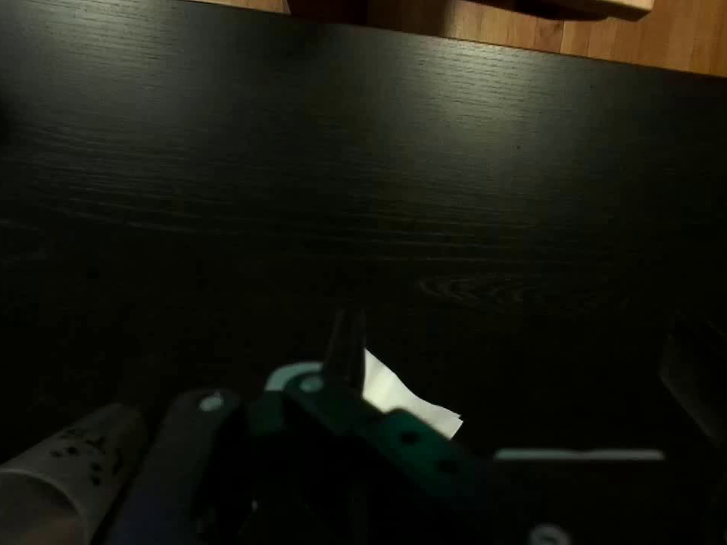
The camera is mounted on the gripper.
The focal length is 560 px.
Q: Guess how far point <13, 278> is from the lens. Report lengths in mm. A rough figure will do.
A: 541 millimetres
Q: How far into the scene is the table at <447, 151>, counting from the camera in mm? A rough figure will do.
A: 528 millimetres
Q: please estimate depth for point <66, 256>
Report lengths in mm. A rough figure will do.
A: 538 millimetres
